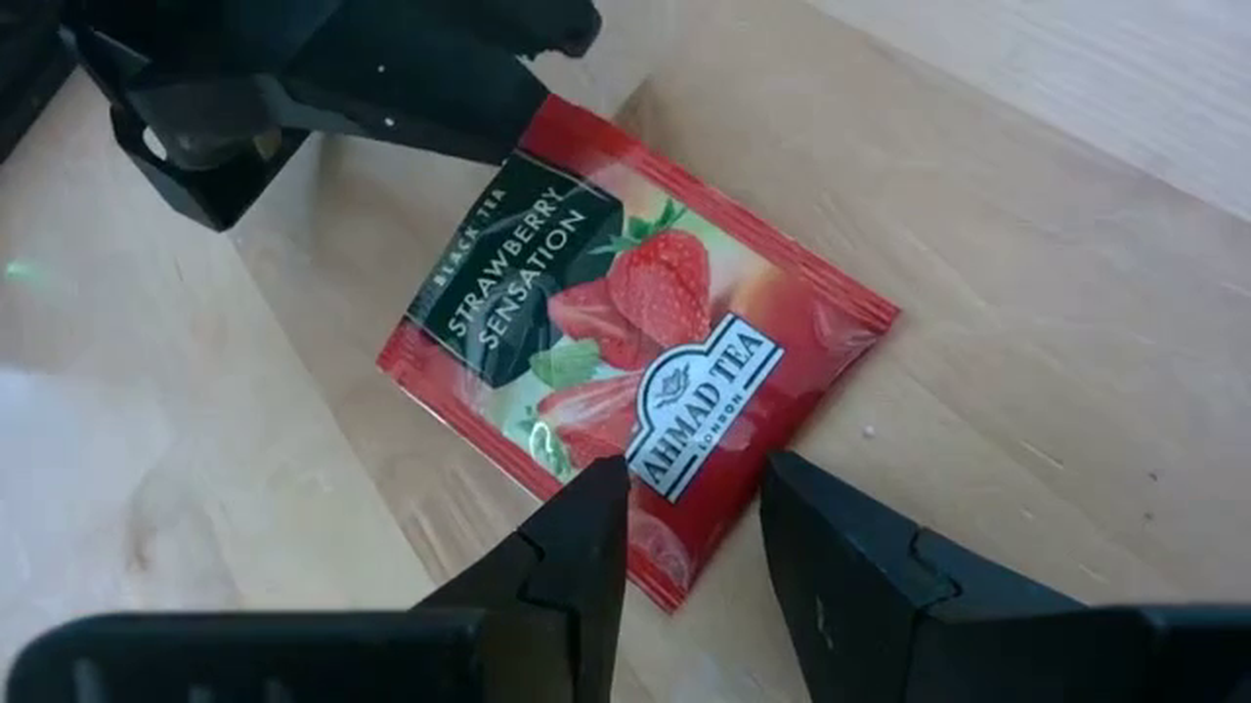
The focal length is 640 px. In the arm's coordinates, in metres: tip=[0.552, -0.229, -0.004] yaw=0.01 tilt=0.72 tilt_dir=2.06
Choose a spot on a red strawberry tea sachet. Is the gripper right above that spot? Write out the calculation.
Red strawberry tea sachet: at (636, 362)
Where the gripper would land: (689, 468)
Gap right in the image: about -0.002 m
Gap up in the image: about 0.014 m
Image right, in the arm's axes = (cos(yaw), sin(yaw)) = (cos(0.01), sin(0.01)) = (1.000, 0.010)
Image up, in the arm's axes = (-sin(yaw), cos(yaw)) = (-0.010, 1.000)
Move = gap right * image right + gap up * image up = -0.002 * (1.000, 0.010) + 0.014 * (-0.010, 1.000) = (-0.002, 0.014) m
Goal = tip + move = (0.552, -0.229) + (-0.002, 0.014) = (0.550, -0.215) m
Length of the move = sqrt((-0.002)^2 + 0.014^2) = 0.014 m
Lined up (within 0.02 m)? 0.014 < 0.02, so yes
